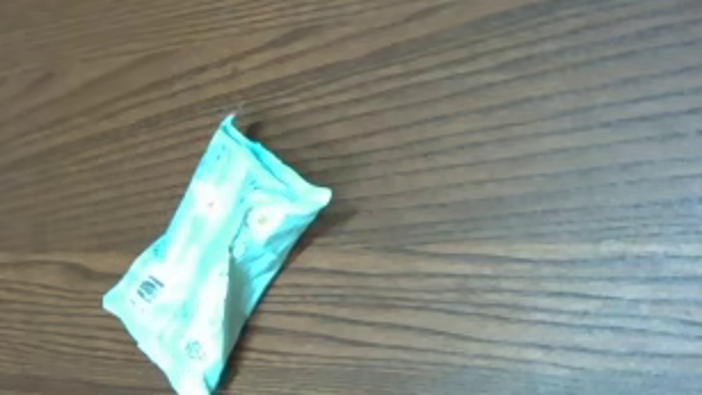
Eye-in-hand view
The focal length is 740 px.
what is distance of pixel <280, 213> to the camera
338mm
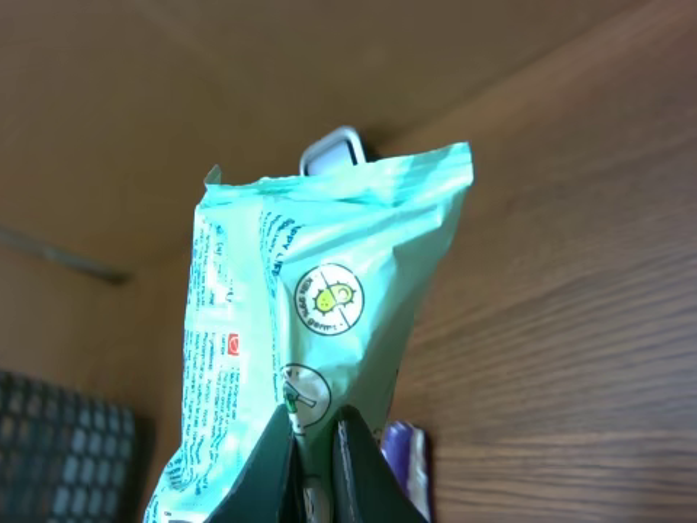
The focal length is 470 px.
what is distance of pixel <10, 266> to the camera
935mm
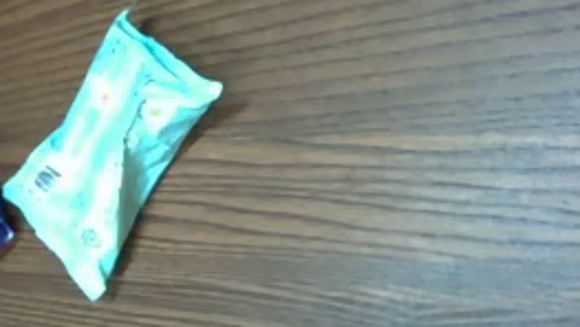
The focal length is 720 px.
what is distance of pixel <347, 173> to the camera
336mm
